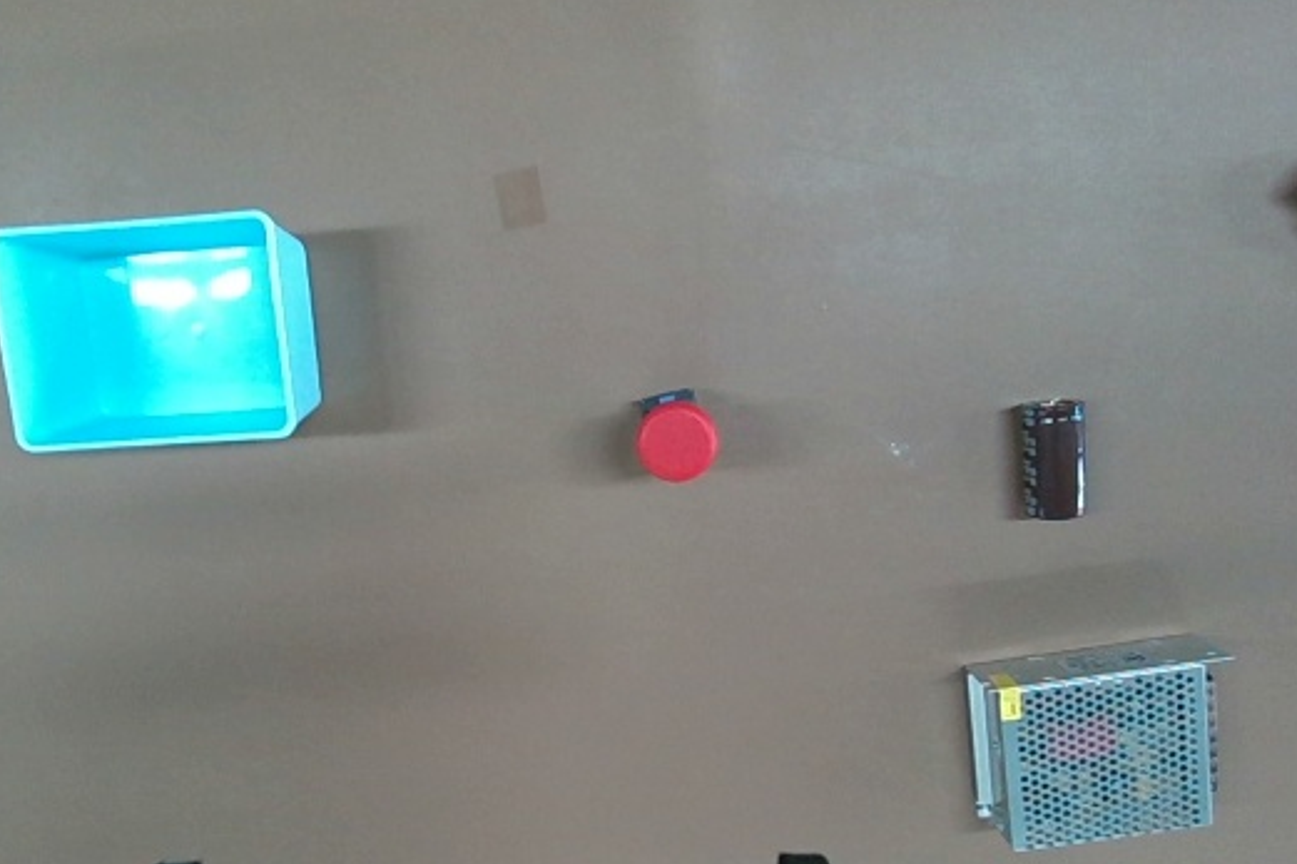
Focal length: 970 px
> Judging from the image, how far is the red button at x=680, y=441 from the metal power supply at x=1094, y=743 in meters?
Best guess: 0.292 m.
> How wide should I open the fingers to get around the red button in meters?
0.038 m or so.
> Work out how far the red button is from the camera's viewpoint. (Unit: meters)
I'd say 0.462 m.
